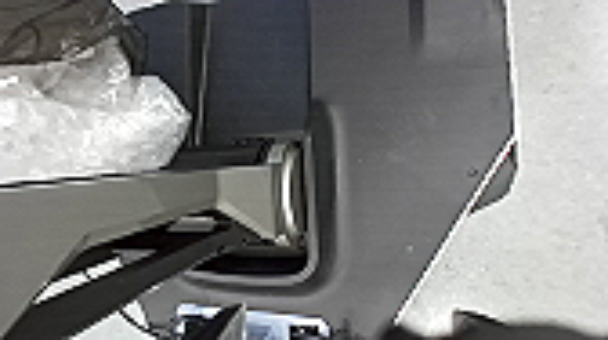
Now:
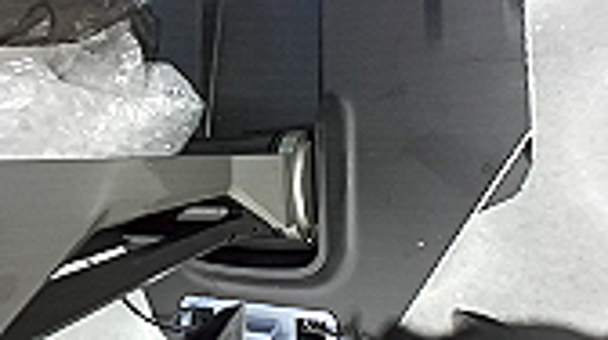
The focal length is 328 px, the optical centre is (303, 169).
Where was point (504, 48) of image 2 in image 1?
[488, 55]
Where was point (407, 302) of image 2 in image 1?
[397, 306]
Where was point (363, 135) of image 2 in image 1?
[352, 142]
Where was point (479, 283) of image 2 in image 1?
[470, 285]
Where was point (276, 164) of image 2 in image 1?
[264, 175]
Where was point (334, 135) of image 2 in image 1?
[323, 142]
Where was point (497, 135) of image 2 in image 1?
[482, 140]
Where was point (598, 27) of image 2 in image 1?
[581, 30]
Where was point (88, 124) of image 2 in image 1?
[73, 141]
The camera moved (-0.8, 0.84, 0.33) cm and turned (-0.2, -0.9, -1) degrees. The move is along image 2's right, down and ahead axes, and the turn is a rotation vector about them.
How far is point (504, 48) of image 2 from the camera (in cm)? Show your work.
Match in image 1: (488, 55)
Lens distortion: small
Corrected for the turn = (488, 55) rotated by (0.2, 0.9, 1) degrees = (497, 56)
Disparity in y = 56 - 48 = 8 px, too small to triangulate
Estimated depth ≈ 41.9 cm
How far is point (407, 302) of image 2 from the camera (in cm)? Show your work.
Match in image 1: (397, 306)
Lens distortion: small
Corrected for the turn = (397, 306) rotated by (0.2, 0.9, 1) degrees = (400, 307)
Disparity in x = 400 - 407 = -7 px, too small to triangulate
Estimated depth ≈ 43.9 cm
